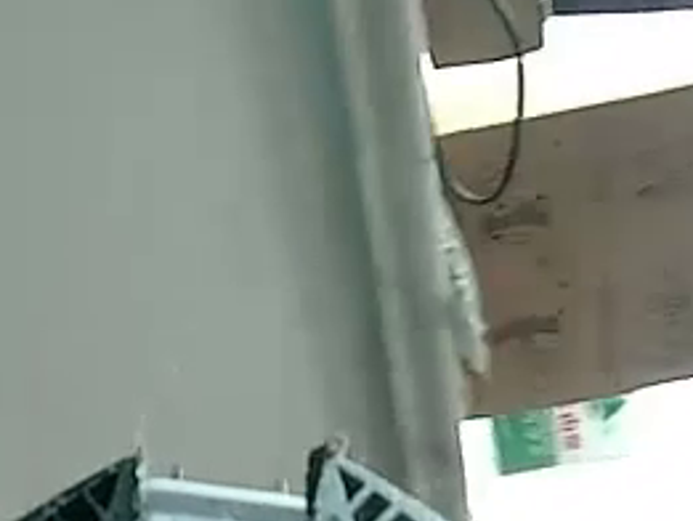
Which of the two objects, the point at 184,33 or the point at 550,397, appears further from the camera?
the point at 550,397

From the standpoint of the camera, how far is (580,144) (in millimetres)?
534

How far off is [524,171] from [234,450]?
190 millimetres

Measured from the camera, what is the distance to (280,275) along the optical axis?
0.511 m

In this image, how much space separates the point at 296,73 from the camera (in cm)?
45.0

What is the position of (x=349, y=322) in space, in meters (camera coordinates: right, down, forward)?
(0.001, 0.028, 0.529)

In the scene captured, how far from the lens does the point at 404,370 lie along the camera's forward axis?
52.7 cm

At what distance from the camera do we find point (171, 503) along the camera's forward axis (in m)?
0.128

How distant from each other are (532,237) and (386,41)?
158 millimetres

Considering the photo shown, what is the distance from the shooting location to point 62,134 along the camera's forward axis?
1.498ft

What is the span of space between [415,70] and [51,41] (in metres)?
0.131

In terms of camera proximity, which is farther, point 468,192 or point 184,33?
point 468,192

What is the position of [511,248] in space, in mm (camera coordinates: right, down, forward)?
(74, -5, 554)

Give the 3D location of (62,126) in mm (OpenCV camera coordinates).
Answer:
(-108, -51, 454)

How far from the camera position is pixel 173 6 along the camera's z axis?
0.430 metres

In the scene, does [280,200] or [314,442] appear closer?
[280,200]

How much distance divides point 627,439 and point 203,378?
0.889 ft

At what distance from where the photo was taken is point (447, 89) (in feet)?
1.767

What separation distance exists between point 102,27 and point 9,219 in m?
0.094

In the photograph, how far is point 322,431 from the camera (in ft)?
1.879

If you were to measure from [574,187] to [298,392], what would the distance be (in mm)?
154
